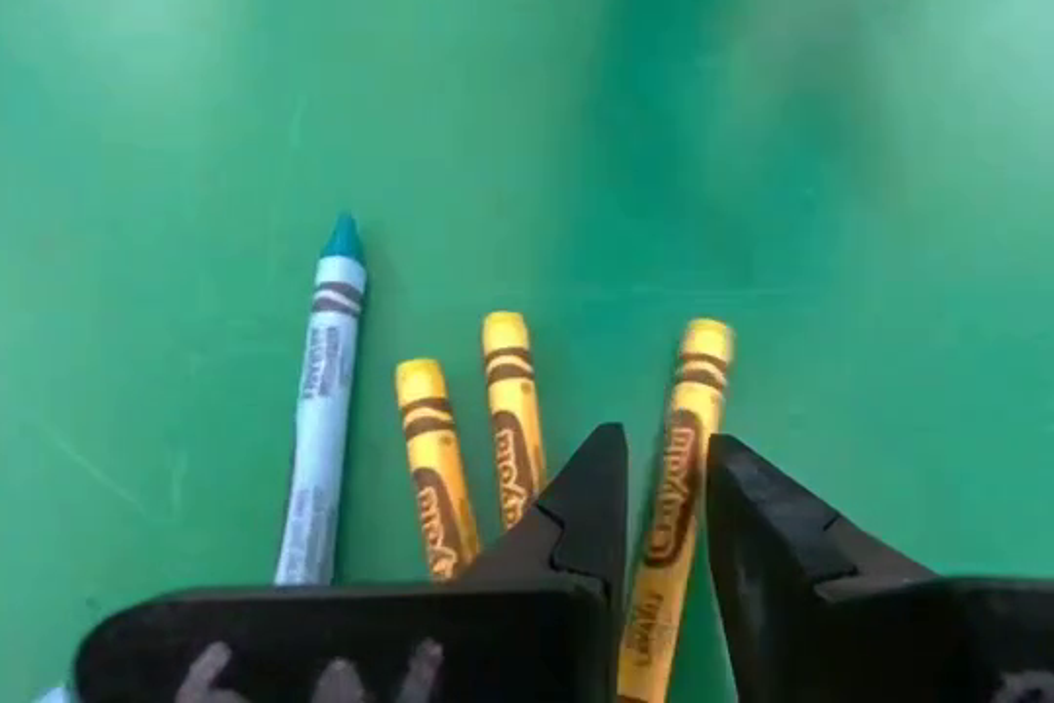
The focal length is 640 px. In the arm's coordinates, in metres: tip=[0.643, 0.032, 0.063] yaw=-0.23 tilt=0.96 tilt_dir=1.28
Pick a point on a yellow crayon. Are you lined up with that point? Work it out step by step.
Yellow crayon: pixel (674, 496)
Going straight down, the gripper lands at: (658, 479)
Error right in the image ≈ 0.003 m
Error up in the image ≈ -0.003 m
Image right, in the arm's axes = (cos(yaw), sin(yaw)) = (cos(-0.23), sin(-0.23)) = (0.974, -0.228)
Image up, in the arm's axes = (-sin(yaw), cos(yaw)) = (0.228, 0.974)
Move = error right · image right + error up · image up = 0.003 · (0.974, -0.228) + (-0.003) · (0.228, 0.974) = (0.002, -0.004) m
New position = tip + move = (0.643, 0.032) + (0.002, -0.004) = (0.645, 0.028) m
Distance to move = √(0.002² + (-0.004)²) = 0.004 m
Lined up (within 0.02 m)? 0.004 < 0.02, so yes
